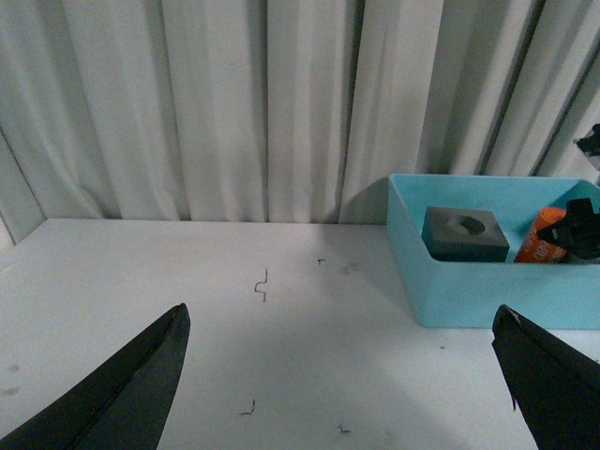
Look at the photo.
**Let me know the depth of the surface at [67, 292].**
Roughly 0.504 m.

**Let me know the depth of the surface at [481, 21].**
Roughly 0.479 m.

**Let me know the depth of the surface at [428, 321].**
Roughly 0.444 m.

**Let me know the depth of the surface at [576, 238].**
Roughly 0.399 m.

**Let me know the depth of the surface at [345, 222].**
Roughly 0.659 m.

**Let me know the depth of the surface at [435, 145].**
Roughly 0.583 m.

